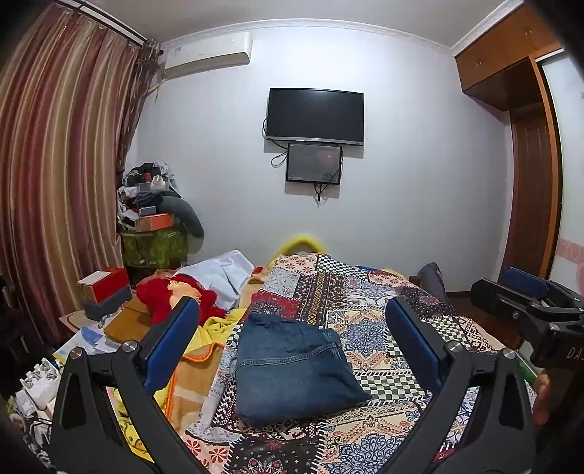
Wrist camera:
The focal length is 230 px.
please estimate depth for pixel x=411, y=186 About 1616mm.
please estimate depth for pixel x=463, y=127 About 1431mm.
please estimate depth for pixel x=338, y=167 About 1582mm.
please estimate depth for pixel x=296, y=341 About 457mm.
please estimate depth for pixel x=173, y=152 About 1734mm.
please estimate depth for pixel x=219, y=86 About 1579mm.
